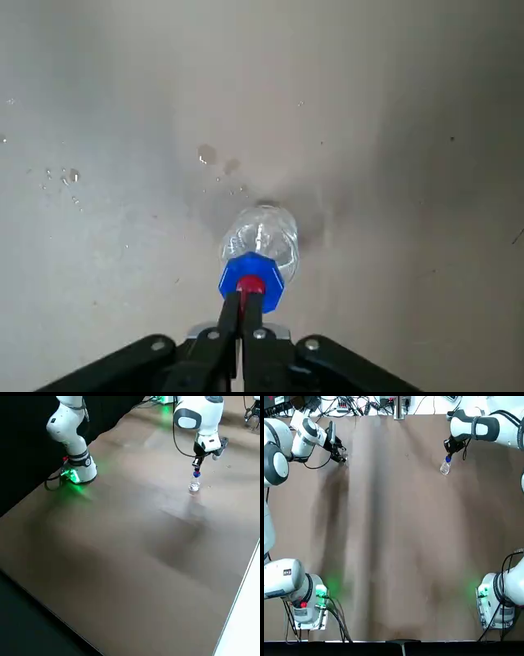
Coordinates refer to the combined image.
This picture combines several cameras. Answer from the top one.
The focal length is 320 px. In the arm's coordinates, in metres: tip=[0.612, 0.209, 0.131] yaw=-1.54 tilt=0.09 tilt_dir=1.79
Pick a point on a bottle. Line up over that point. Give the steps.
Bottle: pixel (264, 237)
Where the gripper would land: (266, 240)
Offset right in the image: about 0.004 m
Offset up in the image: about 0.019 m
Image right, in the arm's axes = (cos(yaw), sin(yaw)) = (cos(-1.54), sin(-1.54)) = (0.031, -1.000)
Image up, in the arm's axes = (-sin(yaw), cos(yaw)) = (1.000, 0.031)
Move = offset right * image right + offset up * image up = 0.004 * (0.031, -1.000) + 0.019 * (1.000, 0.031) = (0.019, -0.003) m
Goal = tip + move = (0.612, 0.209) + (0.019, -0.003) = (0.631, 0.206) m
Length of the move = sqrt(0.019^2 + (-0.003)^2) = 0.019 m
Lined up to begin with (within 0.02 m)? 0.019 < 0.02, so yes
